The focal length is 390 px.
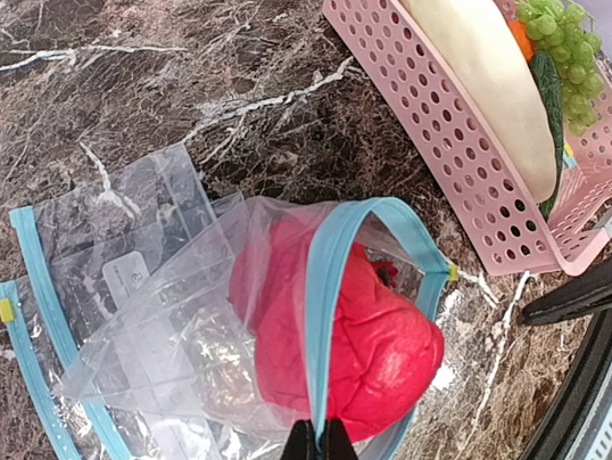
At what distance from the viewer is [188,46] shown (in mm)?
271

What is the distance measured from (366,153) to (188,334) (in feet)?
0.58

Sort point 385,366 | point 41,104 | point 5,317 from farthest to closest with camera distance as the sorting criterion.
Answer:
1. point 41,104
2. point 5,317
3. point 385,366

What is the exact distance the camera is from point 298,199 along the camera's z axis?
0.26m

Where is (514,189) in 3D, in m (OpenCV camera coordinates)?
(0.128, -0.025, 0.215)

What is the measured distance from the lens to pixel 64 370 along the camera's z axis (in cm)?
19.8

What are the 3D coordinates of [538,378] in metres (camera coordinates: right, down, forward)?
(0.196, 0.126, 0.273)

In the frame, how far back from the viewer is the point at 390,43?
25.2cm

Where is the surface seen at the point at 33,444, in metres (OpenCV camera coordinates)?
(-0.175, 0.137, 0.181)

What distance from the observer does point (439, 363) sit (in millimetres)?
121

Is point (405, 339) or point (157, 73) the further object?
point (157, 73)

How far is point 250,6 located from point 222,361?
0.28 meters

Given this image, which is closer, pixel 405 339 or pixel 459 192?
pixel 405 339

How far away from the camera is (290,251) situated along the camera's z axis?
14.2 centimetres

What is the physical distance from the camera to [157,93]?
25.6 centimetres

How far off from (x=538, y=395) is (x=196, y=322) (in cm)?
27.9

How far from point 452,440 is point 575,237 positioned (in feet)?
0.57

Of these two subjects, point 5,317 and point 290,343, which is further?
point 5,317

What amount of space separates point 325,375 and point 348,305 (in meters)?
0.03

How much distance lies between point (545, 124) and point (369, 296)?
0.18 m

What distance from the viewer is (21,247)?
0.684 ft

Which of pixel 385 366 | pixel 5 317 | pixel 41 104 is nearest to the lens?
pixel 385 366

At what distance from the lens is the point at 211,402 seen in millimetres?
214
